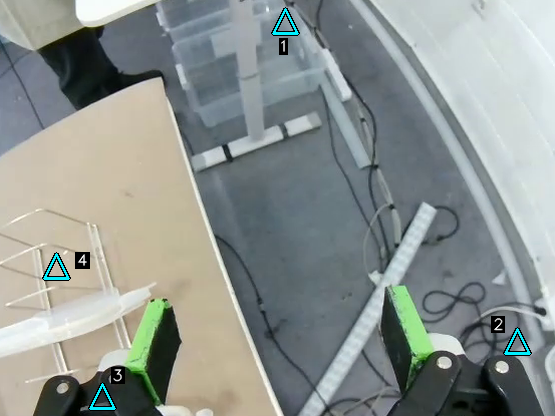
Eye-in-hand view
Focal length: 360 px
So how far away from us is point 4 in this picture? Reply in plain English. The distance between the lens and point 4 is 363mm.
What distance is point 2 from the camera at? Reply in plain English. The range from the camera to point 2 is 1158mm.
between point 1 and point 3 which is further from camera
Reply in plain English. As for point 1 and point 3, the farther away is point 1.
